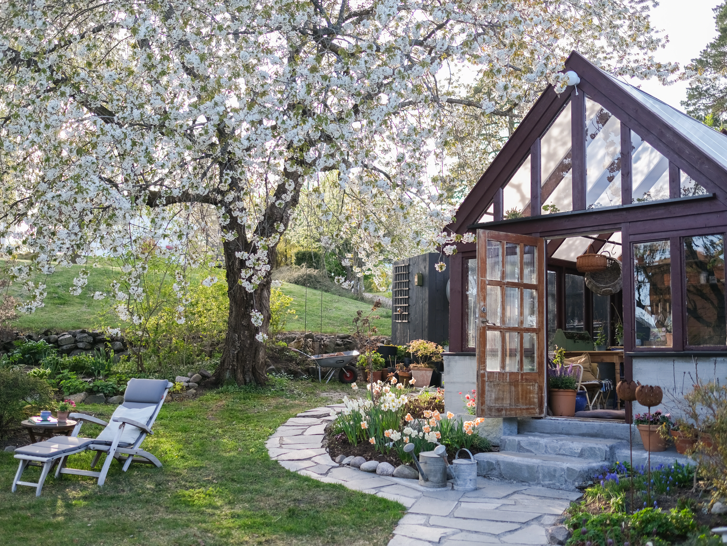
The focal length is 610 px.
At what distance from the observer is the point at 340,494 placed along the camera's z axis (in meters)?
4.85

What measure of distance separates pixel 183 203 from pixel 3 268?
1988mm

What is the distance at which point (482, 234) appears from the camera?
20.5 ft

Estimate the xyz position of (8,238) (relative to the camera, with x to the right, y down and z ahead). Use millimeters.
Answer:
(-3515, -343, 5974)

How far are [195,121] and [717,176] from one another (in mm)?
4627

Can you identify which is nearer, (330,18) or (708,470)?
(708,470)

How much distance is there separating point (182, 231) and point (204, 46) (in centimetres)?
156

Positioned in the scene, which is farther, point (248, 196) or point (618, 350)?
point (618, 350)

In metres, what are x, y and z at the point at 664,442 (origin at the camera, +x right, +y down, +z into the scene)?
(2.63, 1.48, 5.44)

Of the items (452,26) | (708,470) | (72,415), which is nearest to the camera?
(708,470)

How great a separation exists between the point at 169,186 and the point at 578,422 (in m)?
4.58

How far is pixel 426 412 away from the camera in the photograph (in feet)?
19.6

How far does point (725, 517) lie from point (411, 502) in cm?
208

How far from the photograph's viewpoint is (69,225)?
5.12 metres

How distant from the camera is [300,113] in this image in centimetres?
493

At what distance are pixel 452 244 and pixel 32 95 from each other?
4.44 m

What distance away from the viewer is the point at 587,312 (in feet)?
33.1

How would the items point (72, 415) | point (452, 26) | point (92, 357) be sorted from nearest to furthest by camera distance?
point (72, 415) → point (452, 26) → point (92, 357)

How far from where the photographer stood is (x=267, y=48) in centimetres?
492

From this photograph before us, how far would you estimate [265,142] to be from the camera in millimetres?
5236

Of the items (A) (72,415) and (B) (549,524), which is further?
(A) (72,415)

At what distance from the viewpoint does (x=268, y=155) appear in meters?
5.49

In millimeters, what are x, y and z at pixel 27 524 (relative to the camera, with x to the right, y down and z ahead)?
(-2239, 1671, 4028)
